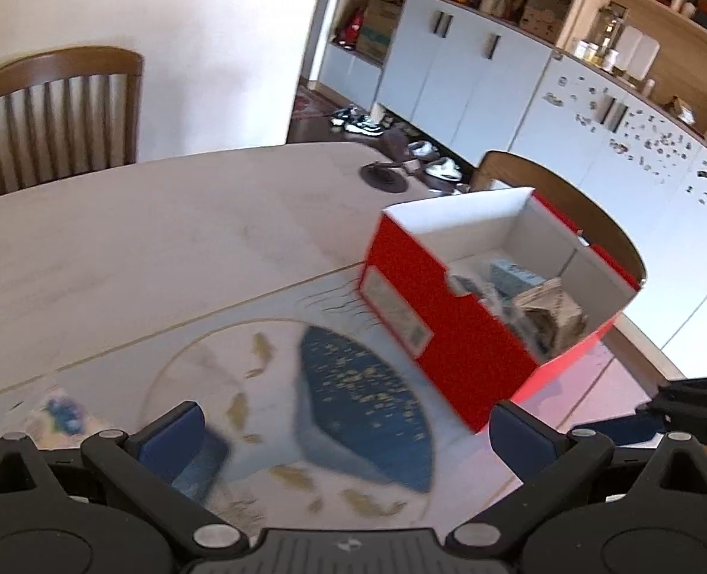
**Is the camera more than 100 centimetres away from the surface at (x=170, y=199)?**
No

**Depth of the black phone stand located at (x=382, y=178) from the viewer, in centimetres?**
Approx. 70.9 centimetres

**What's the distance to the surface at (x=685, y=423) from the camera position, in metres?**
Approx. 0.181 metres

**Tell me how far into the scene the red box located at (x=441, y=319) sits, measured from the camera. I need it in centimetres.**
Approx. 39.7 centimetres

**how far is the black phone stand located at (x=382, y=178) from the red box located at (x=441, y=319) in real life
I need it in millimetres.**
Approx. 376 millimetres

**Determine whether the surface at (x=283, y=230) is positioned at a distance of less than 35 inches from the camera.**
Yes

